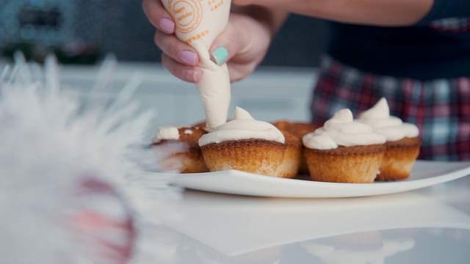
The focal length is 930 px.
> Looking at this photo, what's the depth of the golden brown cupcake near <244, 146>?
701mm
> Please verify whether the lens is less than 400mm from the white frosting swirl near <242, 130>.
No
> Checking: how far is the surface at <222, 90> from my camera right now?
765mm
